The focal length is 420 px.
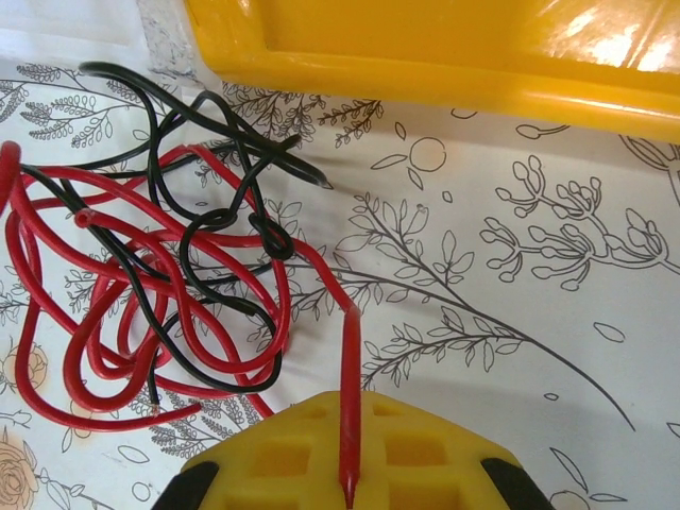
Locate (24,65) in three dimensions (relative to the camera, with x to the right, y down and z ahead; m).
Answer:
(-0.107, -0.064, 0.138)

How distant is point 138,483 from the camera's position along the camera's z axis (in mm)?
125

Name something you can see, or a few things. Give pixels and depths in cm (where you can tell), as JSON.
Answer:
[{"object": "cables", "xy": [181, 276]}, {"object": "yellow bin", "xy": [425, 74], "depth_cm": 7.2}]

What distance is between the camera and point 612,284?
0.093 meters

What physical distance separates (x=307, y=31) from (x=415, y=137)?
4.1cm

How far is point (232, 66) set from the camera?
79 millimetres

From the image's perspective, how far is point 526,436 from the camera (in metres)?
0.097

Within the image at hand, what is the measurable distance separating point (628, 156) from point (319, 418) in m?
0.088

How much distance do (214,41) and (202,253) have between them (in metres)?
0.061

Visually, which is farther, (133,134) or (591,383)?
(133,134)

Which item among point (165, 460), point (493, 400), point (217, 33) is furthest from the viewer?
point (165, 460)

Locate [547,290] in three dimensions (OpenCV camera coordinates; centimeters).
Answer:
(4.8, 0.8, 9.7)

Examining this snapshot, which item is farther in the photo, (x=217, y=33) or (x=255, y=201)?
(x=255, y=201)

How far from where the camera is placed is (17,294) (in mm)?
138

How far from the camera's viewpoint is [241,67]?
79 mm

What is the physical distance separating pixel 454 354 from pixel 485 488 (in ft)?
0.152

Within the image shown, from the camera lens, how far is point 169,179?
12.3cm

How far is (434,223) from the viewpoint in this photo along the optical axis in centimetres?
10.3
